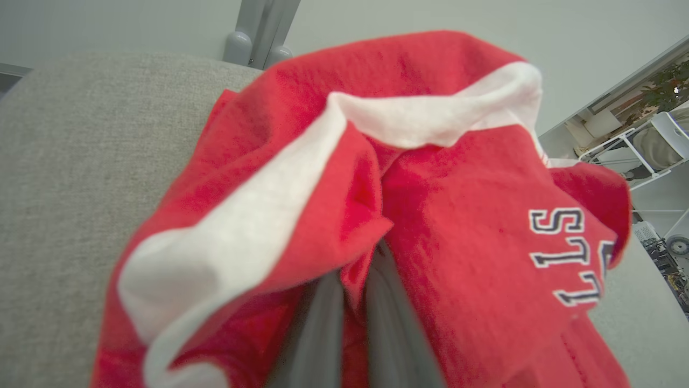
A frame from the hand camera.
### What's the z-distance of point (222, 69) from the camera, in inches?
Roughly 7.5 inches.

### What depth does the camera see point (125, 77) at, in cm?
Around 15.0 centimeters.

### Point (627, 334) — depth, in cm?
I'd estimate 24.8 centimeters.

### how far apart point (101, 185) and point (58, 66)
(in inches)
4.2 inches or so.

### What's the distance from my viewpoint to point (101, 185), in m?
About 0.112 meters.

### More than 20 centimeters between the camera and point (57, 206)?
No.

